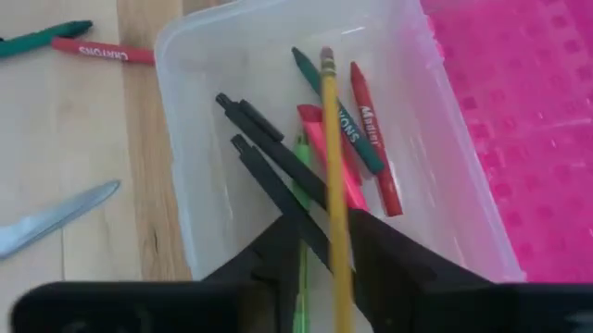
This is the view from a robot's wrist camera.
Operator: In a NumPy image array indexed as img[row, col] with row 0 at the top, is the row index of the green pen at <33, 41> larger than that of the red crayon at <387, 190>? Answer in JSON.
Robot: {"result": "no"}
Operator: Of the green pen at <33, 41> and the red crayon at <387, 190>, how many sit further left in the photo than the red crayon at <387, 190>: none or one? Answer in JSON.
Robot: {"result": "one"}
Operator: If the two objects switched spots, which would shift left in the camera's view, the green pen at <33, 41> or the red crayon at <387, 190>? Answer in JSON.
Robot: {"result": "the red crayon"}
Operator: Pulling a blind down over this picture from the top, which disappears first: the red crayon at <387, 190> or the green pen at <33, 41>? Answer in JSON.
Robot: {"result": "the green pen"}
